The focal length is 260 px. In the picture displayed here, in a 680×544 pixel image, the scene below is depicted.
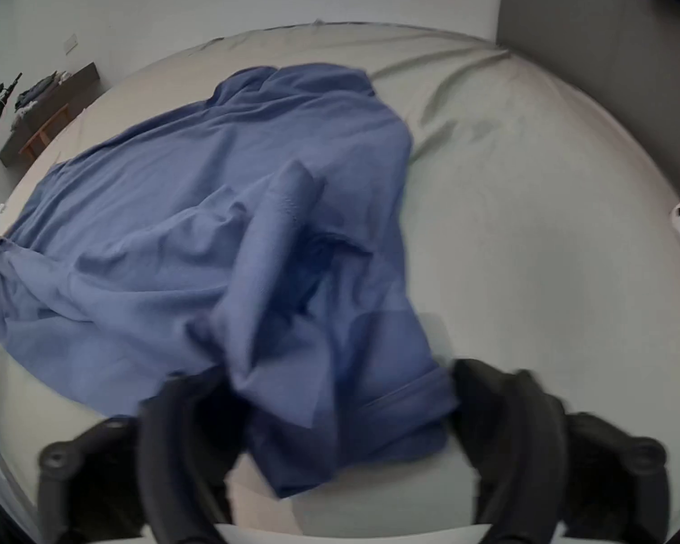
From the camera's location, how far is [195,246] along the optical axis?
0.140 metres

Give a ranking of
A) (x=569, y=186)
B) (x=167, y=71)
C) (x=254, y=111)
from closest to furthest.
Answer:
1. (x=569, y=186)
2. (x=254, y=111)
3. (x=167, y=71)

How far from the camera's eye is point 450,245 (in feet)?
0.410

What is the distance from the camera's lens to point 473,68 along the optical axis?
10.10 inches

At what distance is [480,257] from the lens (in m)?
0.119

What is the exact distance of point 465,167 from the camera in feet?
0.498

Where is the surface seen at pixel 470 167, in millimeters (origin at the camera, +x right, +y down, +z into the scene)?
(91, -72, 152)

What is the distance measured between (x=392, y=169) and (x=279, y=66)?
34.0cm

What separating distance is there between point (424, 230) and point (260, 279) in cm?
8.7

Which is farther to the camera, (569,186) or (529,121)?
(529,121)

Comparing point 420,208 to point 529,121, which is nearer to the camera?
point 420,208

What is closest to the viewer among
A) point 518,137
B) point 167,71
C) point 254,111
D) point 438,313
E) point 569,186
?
point 438,313

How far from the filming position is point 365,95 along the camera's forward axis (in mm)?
211

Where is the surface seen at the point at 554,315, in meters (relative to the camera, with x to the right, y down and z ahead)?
(0.109, 0.025, 0.099)

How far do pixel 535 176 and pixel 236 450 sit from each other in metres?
0.240

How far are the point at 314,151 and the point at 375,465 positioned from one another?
18.9cm

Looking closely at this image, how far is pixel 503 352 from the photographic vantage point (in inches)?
3.79

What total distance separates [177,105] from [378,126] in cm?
36.3

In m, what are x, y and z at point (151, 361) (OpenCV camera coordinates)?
(-0.107, 0.052, 0.114)

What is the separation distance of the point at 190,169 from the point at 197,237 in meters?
0.095

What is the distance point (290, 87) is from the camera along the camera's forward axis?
0.756ft

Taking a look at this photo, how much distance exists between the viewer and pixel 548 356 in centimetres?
9.1

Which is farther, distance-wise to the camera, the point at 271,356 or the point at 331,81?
the point at 331,81
